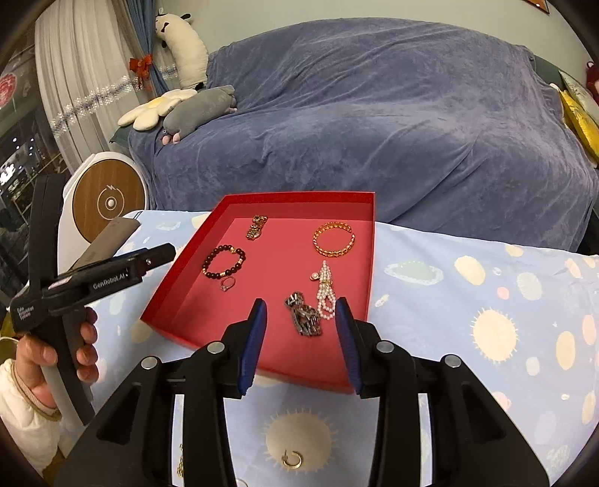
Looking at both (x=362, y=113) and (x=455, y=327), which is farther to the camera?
(x=362, y=113)

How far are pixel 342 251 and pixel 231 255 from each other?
16.1 centimetres

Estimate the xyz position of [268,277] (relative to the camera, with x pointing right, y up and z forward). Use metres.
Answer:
(-0.039, -0.043, 0.290)

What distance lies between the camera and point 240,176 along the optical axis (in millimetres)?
854

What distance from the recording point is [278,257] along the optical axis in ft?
1.022

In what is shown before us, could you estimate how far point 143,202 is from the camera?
3.454 feet

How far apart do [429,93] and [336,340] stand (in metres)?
1.020

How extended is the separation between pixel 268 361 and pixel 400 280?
16.9cm

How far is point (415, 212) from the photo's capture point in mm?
656

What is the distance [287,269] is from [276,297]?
43mm

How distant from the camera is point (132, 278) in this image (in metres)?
0.135

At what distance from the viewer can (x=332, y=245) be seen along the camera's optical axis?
1.001ft

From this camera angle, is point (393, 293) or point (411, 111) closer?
point (393, 293)

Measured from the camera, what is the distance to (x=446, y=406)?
0.157ft

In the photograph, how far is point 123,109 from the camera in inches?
39.93

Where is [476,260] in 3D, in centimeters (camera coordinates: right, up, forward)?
(23.4, -2.3, 24.0)

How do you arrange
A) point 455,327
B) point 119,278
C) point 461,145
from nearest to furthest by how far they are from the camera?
point 119,278, point 455,327, point 461,145

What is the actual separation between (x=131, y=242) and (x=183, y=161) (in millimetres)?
634

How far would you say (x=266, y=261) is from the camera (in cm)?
31.0

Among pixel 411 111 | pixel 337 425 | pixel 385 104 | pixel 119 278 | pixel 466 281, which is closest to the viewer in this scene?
pixel 119 278

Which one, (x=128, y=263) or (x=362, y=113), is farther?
(x=362, y=113)

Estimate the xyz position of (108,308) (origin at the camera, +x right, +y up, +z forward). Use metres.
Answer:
(-0.339, -0.115, 0.294)

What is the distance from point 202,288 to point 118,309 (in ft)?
0.587
